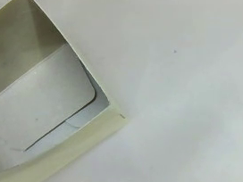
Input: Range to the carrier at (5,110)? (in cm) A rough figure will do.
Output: 26 cm
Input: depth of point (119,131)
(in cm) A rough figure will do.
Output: 24 cm
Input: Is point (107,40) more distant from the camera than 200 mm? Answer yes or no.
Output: yes
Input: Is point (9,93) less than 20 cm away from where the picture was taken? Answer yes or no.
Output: no
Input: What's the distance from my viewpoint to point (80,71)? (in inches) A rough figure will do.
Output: 10 in
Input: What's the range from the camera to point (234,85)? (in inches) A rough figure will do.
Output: 9 in
